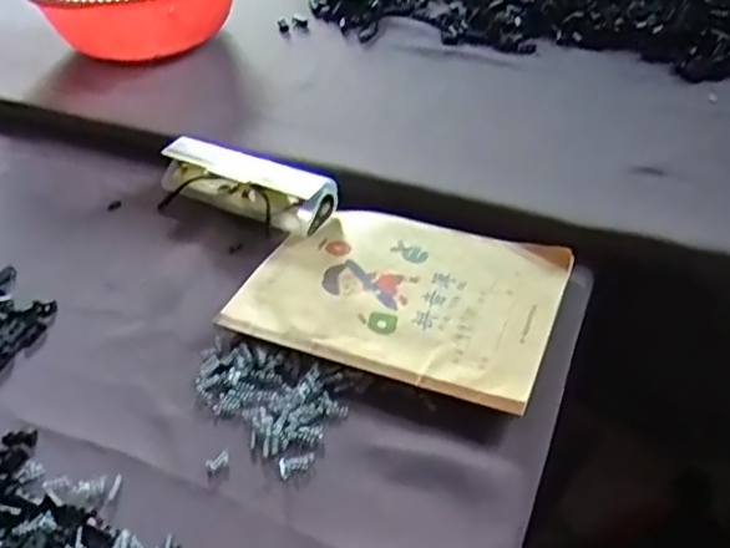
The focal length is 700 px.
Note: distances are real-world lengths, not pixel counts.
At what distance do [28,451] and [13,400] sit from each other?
0.157ft

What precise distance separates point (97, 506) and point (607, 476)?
21.61 inches

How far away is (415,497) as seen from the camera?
0.381 metres

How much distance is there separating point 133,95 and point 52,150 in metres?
0.099

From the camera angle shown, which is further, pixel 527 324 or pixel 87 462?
pixel 527 324

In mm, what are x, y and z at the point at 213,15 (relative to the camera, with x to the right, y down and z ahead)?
(-170, -290, 788)

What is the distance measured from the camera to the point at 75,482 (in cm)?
39.5

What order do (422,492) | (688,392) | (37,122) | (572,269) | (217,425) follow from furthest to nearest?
(37,122)
(688,392)
(572,269)
(217,425)
(422,492)

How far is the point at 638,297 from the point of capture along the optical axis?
558 millimetres

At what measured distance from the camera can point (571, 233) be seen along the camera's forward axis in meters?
0.527

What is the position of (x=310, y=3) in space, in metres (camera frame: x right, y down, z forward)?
(-0.065, -0.323, 0.836)

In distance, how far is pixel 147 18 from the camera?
0.778 meters

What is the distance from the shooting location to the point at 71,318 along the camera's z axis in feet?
1.622

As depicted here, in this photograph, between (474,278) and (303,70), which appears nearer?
(474,278)

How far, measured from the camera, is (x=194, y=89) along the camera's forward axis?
2.345ft

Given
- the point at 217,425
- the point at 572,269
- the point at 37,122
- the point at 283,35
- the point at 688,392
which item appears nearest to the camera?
the point at 217,425

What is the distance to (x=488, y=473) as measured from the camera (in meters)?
0.391

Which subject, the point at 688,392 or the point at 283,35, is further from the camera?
the point at 283,35

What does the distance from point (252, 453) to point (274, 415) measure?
0.028 meters

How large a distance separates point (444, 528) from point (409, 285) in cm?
17.3

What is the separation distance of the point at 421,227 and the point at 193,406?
210mm

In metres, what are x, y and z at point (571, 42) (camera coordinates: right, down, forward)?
(0.217, -0.243, 0.739)

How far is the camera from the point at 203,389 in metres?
0.441
